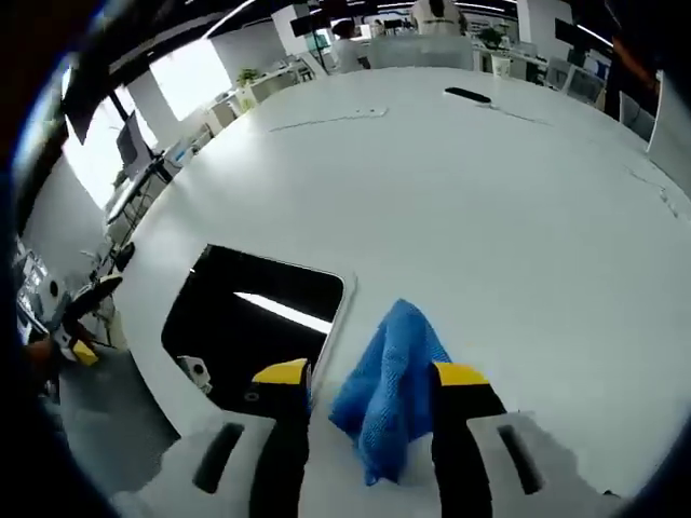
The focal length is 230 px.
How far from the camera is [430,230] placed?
19.9cm

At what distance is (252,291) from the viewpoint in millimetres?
204

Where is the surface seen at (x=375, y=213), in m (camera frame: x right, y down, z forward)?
(0.018, -0.050, 0.225)

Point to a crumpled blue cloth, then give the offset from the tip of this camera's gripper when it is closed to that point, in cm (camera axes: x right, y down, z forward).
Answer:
(391, 383), offset (0.5, 0.4, -2.9)

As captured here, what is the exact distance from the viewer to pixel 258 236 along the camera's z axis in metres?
0.25

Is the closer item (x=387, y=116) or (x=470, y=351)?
(x=470, y=351)

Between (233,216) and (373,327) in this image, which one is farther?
(233,216)

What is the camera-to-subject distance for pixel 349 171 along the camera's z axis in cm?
27.9

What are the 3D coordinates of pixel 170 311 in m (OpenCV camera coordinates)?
(-0.250, 0.065, 0.221)

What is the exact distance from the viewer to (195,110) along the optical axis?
2813mm

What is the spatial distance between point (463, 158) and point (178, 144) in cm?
494.8

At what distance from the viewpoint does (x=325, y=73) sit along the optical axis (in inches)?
61.34

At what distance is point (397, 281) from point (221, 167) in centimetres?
49.6

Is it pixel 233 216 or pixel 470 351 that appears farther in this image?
pixel 233 216

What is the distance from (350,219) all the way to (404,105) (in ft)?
1.13

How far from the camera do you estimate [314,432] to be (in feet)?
0.41

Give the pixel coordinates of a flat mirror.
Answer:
[254, 324]

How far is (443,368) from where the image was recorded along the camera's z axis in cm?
9.7

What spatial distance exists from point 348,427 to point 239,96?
174.07 inches
